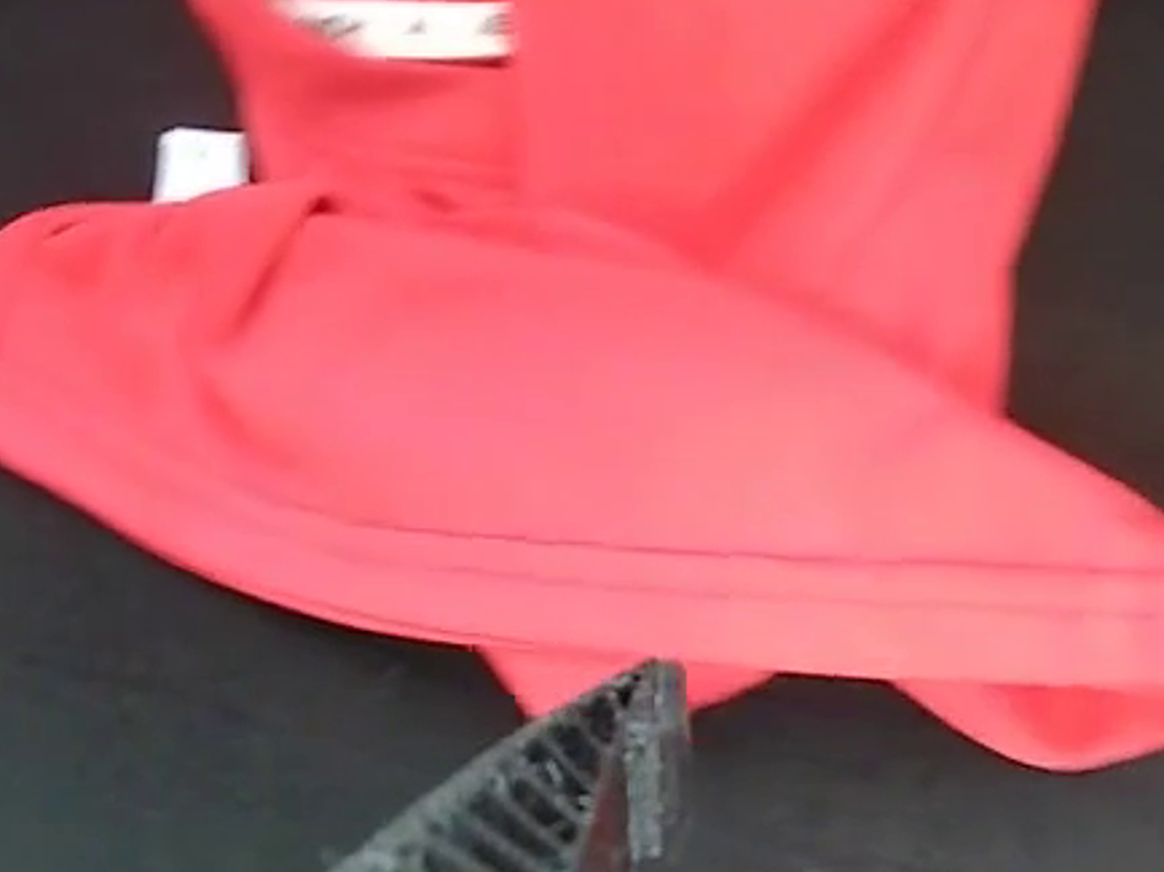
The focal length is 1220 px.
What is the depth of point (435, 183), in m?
0.254
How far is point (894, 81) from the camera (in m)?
0.244
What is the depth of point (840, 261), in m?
0.244
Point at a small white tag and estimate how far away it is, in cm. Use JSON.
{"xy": [368, 25], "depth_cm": 25.5}
